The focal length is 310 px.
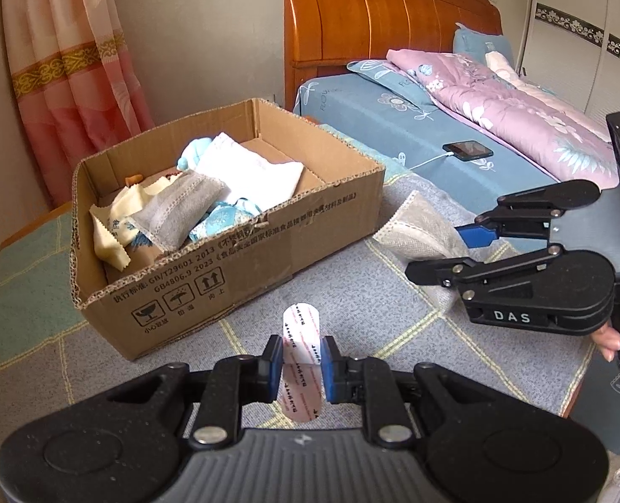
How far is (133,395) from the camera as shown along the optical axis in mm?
71

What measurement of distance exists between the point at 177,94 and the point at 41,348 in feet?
3.59

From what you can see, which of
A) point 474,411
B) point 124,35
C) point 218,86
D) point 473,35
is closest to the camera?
point 474,411

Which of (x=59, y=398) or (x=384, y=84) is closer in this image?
(x=59, y=398)

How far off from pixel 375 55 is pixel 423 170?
0.77m

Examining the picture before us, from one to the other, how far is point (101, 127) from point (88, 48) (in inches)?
8.43

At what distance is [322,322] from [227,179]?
172mm

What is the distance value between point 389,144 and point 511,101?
0.50 meters

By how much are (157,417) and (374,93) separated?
113.7 cm

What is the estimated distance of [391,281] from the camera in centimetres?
26.8

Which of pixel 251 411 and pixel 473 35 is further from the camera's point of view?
pixel 473 35

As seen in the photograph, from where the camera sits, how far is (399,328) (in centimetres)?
23.5

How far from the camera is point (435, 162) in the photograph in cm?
71.4

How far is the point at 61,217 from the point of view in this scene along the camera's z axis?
1.061ft

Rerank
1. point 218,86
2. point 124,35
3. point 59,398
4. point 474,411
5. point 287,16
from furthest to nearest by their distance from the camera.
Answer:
point 218,86
point 287,16
point 124,35
point 59,398
point 474,411

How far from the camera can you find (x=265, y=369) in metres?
0.10

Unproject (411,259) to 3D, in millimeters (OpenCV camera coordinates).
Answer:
(72, 5, 215)

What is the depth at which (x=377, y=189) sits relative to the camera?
255 millimetres

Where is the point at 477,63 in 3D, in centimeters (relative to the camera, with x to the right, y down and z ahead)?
(72.4, -82.6, 103.7)

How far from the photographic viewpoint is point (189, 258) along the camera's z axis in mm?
181

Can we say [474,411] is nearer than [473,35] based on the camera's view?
Yes

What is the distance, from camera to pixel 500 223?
196 millimetres

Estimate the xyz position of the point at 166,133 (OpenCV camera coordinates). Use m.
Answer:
(-0.179, -0.151, 0.345)
